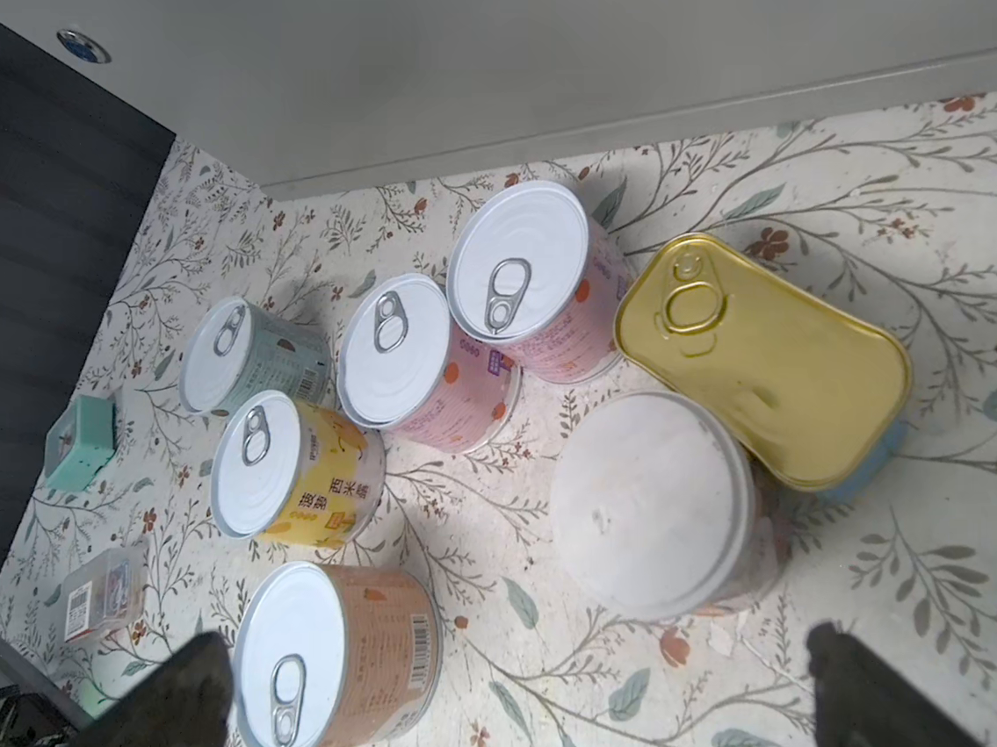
Input: how far sideways is the gold tin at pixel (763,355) from the tool tip
Answer in mm. No need to be exact. Answer in JSON. Positive means right.
Output: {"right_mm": 85}
Input: Ignoring left-right and up-down, how far ahead of the fingers along the gripper's pointing direction is the gold tin, in mm? No need to be exact. Answer in JSON.
Output: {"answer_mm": 116}
